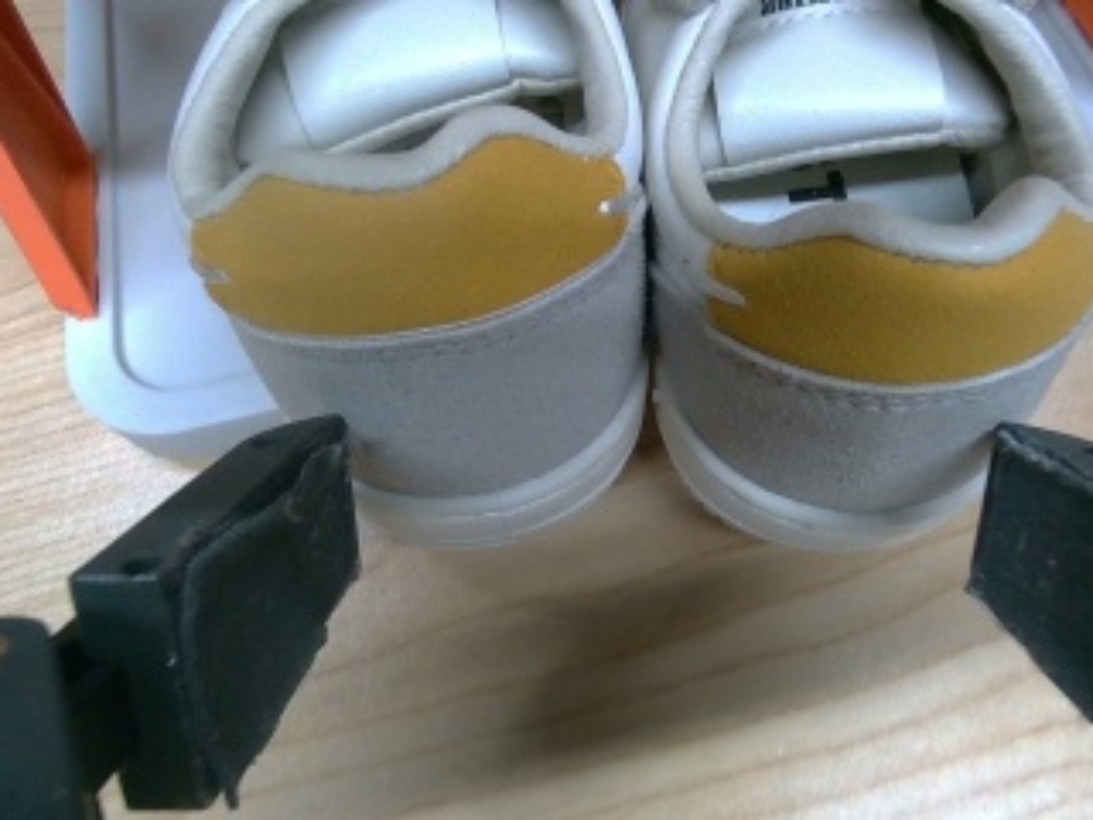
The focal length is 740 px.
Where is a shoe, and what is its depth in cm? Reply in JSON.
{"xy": [500, 281], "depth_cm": 7.6}
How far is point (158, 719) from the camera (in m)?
0.061
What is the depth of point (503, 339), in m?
0.081
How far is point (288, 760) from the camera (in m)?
0.126
